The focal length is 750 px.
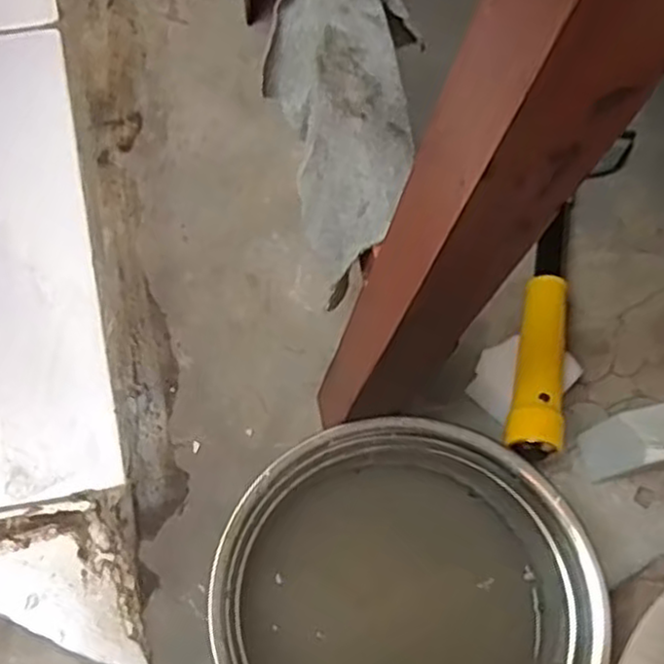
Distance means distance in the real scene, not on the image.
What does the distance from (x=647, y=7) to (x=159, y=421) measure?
1.377 feet

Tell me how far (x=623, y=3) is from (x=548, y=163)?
2.28 inches

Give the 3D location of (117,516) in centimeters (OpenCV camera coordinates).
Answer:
(-15.2, 13.1, 49.7)

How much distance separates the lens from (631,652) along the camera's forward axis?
0.458 metres

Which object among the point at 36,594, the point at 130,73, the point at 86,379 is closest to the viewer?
the point at 36,594

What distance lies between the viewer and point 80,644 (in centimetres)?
46.0

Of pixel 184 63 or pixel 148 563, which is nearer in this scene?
pixel 148 563

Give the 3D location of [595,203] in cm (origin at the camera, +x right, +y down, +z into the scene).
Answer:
(19.6, -9.1, 63.3)

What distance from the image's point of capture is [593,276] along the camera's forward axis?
61.1 centimetres

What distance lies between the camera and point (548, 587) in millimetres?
480

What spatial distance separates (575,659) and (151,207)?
1.420ft

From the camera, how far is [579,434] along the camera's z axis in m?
0.559

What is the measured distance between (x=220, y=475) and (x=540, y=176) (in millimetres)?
351

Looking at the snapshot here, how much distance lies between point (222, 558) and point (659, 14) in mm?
348

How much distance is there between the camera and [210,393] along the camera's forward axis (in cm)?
54.3

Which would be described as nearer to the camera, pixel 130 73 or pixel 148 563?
pixel 148 563

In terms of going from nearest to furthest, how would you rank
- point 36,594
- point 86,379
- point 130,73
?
point 36,594
point 86,379
point 130,73

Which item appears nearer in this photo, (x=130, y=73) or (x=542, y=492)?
(x=542, y=492)

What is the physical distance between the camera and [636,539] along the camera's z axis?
1.766 ft

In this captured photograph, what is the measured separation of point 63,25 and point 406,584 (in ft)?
1.721

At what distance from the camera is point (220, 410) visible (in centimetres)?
53.9

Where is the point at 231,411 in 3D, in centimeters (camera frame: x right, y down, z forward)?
(-7.5, 6.1, 53.9)

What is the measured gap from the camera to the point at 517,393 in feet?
1.708
